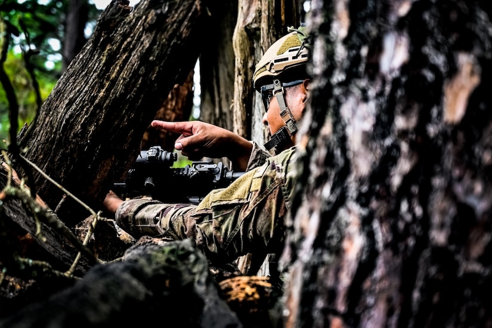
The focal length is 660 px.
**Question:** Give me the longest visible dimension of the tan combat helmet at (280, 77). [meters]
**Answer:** Looks like 0.294 m.

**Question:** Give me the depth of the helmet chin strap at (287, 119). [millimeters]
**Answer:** 1539 mm or so.

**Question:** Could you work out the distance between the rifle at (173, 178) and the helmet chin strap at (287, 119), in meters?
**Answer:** approx 0.302 m

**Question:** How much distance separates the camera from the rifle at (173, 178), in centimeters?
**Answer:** 155.9 cm.

